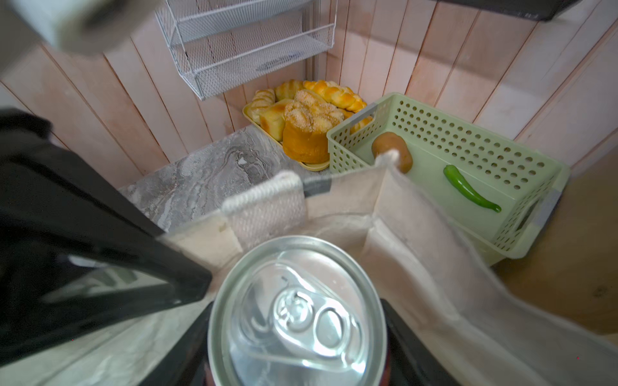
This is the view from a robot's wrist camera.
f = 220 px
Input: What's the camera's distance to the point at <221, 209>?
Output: It's 9.6 centimetres away.
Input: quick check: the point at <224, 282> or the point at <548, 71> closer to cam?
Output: I'd say the point at <224, 282>.
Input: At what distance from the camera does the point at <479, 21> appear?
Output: Depth: 33.0 centimetres.
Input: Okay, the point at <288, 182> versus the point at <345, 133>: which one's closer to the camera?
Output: The point at <288, 182> sits closer.
